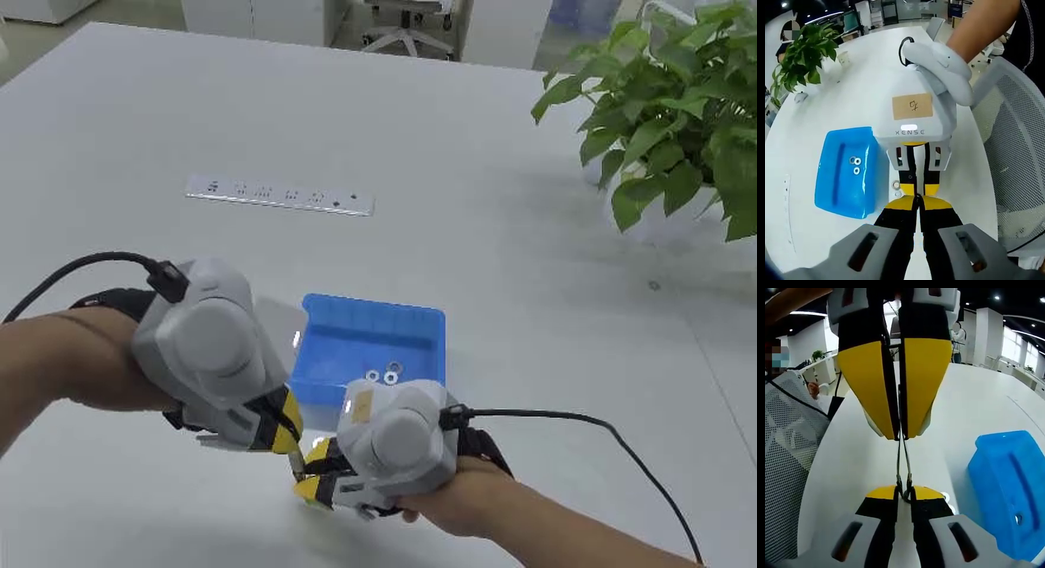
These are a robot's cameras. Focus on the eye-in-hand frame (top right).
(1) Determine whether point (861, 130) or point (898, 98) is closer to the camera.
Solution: point (898, 98)
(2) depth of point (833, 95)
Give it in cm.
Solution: 40.8
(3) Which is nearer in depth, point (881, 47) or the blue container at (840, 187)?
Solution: blue container at (840, 187)
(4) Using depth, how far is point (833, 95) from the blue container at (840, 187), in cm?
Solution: 35.6
